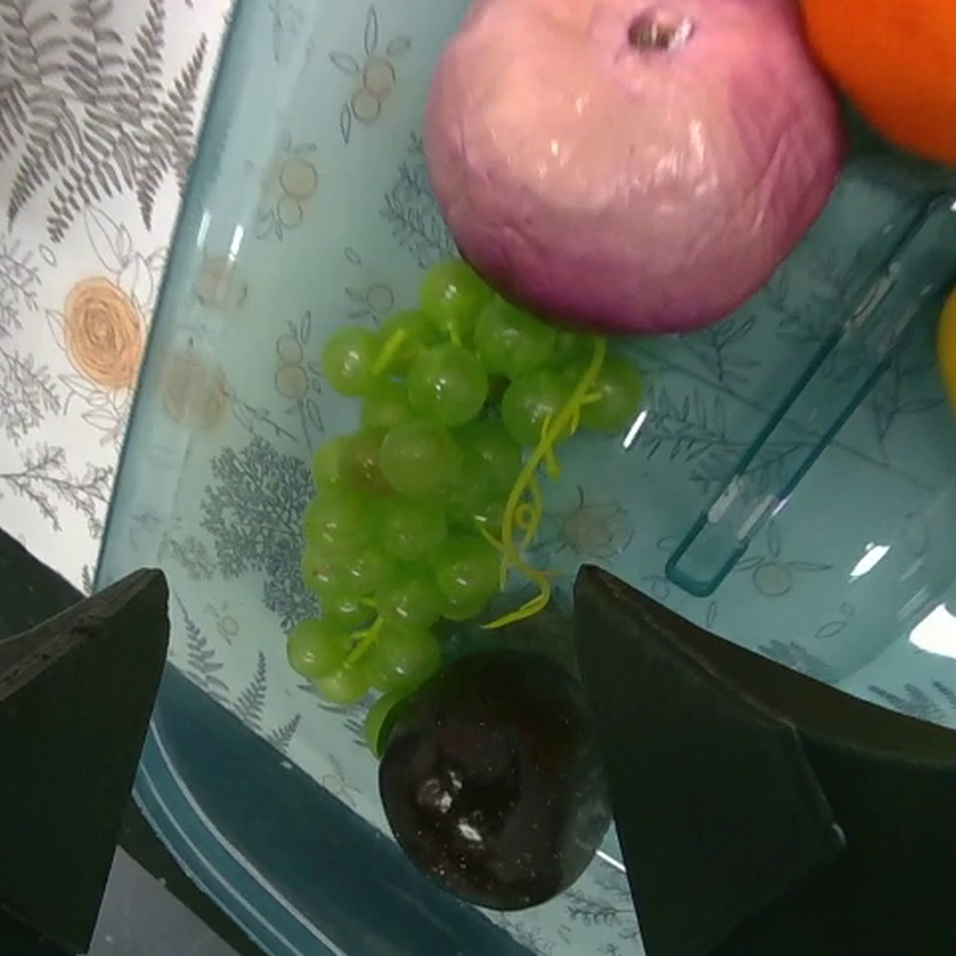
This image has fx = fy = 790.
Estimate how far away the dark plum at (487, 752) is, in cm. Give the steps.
Actual span ≈ 6.4 cm
Opposite edges: (471, 656), (513, 908)
Span in pixels = √((513 - 471)² + (908 - 656)²) = 255 px
Depth = focal length × actual span / span in pixels = 790 × 6.4 / 255 = 19.8 cm
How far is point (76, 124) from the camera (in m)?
0.259
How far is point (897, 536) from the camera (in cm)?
18.6
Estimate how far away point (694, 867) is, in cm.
9.3
